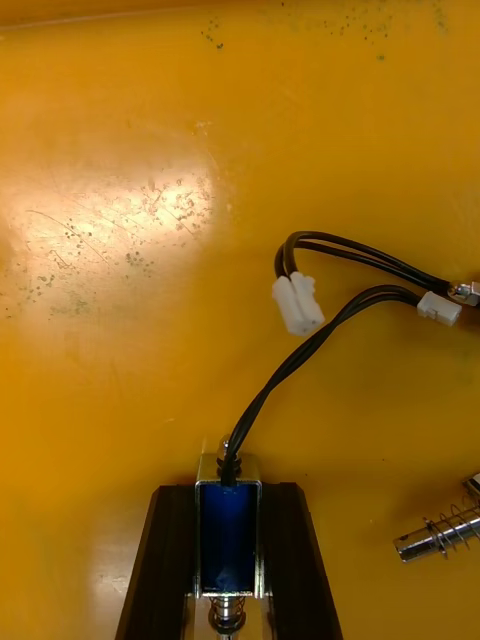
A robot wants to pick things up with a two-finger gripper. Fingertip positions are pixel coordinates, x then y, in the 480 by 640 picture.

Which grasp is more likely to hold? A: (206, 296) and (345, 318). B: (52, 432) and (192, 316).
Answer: A

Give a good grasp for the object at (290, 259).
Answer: [[268, 185], [357, 321]]

